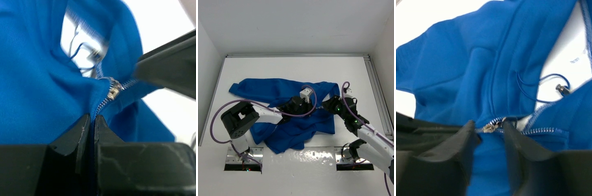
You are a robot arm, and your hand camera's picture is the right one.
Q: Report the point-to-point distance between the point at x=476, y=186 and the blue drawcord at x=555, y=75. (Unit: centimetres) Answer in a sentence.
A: A straight line from the point at x=476, y=186 to the blue drawcord at x=555, y=75 would be 19.9 cm long.
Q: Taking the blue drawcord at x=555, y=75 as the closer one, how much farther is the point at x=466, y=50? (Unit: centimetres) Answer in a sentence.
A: Behind the blue drawcord at x=555, y=75, at a greater camera distance, sits the point at x=466, y=50, by 8.4 cm.
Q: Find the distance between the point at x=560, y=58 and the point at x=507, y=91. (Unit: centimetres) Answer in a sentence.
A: A straight line from the point at x=560, y=58 to the point at x=507, y=91 would be 8.6 cm long.
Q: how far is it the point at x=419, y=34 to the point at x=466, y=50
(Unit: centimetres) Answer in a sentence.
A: The distance of the point at x=419, y=34 from the point at x=466, y=50 is about 30.6 cm.
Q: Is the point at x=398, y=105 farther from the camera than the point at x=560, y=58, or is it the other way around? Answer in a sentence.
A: Of the point at x=398, y=105 and the point at x=560, y=58, the more distant from the viewpoint is the point at x=398, y=105.
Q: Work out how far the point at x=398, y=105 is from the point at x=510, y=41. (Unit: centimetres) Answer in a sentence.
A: distance from the point at x=398, y=105 to the point at x=510, y=41 is roughly 48.9 cm
